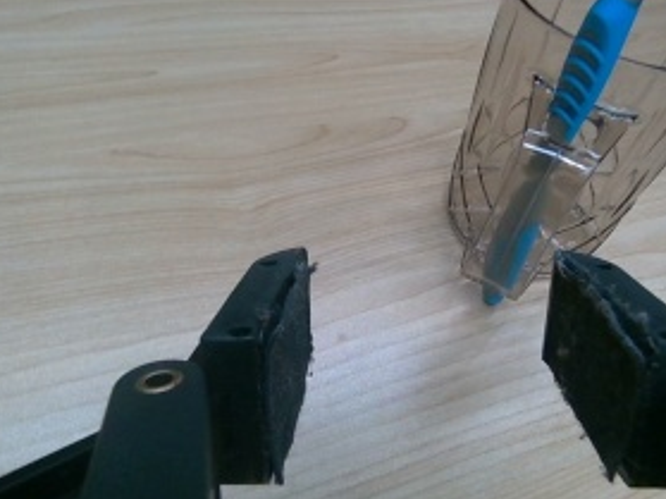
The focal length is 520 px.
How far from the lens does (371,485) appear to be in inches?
6.15

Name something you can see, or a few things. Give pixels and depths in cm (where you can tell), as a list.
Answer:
- clear ribbed glass cup [640, 106]
- blue toothbrush [576, 82]: 13.1 cm

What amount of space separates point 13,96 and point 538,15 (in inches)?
9.20

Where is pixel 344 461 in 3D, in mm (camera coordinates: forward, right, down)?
(160, 4, 66)

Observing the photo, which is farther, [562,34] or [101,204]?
[101,204]

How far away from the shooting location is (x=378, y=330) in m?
0.19

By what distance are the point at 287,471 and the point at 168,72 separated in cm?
21.1

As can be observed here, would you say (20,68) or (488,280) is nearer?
(488,280)

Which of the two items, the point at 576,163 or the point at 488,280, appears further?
the point at 488,280

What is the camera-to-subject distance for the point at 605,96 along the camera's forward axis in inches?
5.44

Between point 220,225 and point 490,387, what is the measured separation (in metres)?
0.12

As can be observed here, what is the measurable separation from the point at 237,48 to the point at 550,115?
0.20 m

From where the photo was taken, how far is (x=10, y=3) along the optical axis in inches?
11.84

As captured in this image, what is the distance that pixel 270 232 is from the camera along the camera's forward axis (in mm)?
216

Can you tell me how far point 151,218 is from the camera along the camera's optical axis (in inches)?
8.48

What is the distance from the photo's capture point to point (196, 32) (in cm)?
30.3

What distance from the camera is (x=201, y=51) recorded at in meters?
0.29

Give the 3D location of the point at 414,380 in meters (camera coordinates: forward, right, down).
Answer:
(0.179, 0.029, 0.046)
